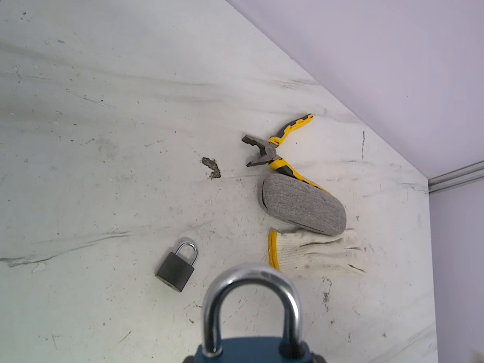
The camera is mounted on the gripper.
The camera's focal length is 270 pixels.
Scanned at equal distance, which of the lock located at x=175, y=271 or the grey case located at x=295, y=201 would fill more pixels of a time-of-flight sensor's image?
A. the lock B. the grey case
B.
To drag a cursor across this photo from the lock located at x=175, y=271 to the glove located at x=306, y=254, which way would you move the mouse, left or right?
A. left B. right
B.
Suppose a life-size photo of the lock located at x=175, y=271 is scaled to the real-world size of the grey case located at x=295, y=201. Does it get reduced?
A. yes B. no
B.
With the photo rotated by one half turn, is the lock located at x=175, y=271 to the right or left of the glove located at x=306, y=254?
A. right B. left
A.
